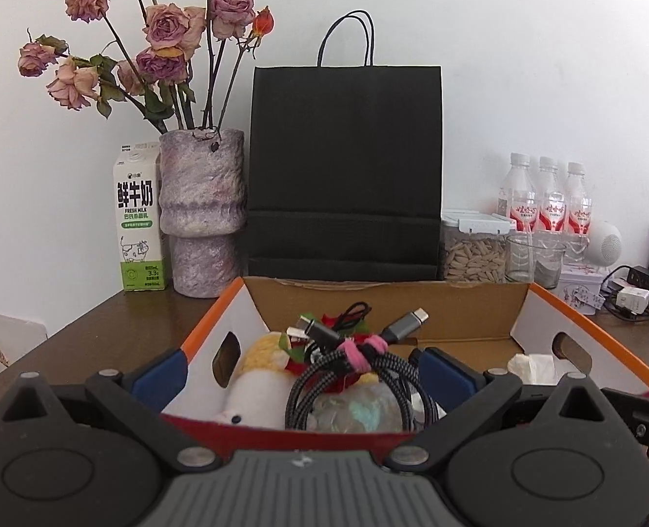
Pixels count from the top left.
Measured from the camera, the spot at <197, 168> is 44.9 centimeters away.
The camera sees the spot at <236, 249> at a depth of 52.8 centimeters.
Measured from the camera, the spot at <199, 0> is 49.1 centimeters away.
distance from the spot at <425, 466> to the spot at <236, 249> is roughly 49.7 centimeters
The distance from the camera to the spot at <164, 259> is 53.0 centimeters.
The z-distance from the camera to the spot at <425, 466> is 5.7 centimeters.
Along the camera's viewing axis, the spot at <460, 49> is 49.6 centimeters out.
